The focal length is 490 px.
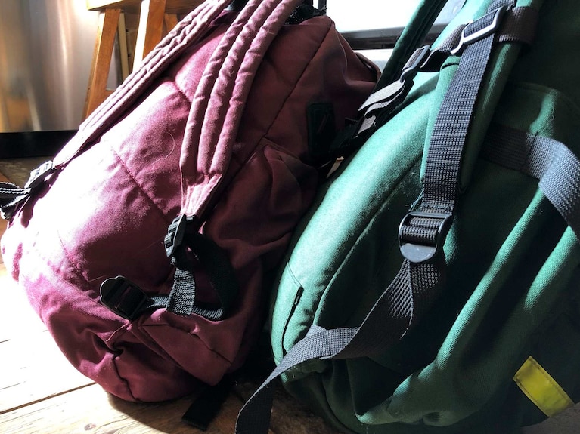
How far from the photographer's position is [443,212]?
0.34m

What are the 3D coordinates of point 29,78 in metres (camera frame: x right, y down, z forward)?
(-0.82, -0.44, 1.53)

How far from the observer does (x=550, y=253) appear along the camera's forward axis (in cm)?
35

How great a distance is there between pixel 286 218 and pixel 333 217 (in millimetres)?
86

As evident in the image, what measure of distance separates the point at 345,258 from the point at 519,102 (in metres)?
0.17

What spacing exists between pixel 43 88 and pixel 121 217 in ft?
4.35

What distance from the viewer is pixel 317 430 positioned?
478 millimetres

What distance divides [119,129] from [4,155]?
1.24 metres

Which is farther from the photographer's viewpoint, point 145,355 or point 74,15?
point 74,15

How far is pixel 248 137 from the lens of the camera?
488 mm

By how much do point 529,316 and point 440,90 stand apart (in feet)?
0.58

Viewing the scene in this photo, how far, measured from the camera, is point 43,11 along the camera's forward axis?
152cm

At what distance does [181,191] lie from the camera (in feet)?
1.60

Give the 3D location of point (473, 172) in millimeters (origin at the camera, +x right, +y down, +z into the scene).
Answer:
(133, -32, 358)

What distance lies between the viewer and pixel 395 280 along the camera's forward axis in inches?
14.1

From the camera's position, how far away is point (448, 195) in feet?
1.13

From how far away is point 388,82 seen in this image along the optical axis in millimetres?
547

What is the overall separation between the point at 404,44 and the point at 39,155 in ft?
4.66

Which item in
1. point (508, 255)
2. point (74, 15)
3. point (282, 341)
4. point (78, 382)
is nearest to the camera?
point (508, 255)

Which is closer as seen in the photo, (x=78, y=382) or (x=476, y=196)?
(x=476, y=196)

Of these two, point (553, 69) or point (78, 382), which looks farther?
point (78, 382)

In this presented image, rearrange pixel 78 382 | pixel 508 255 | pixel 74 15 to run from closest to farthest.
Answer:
pixel 508 255, pixel 78 382, pixel 74 15

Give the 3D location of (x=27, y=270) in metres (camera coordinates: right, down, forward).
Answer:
(-0.28, 0.06, 0.52)
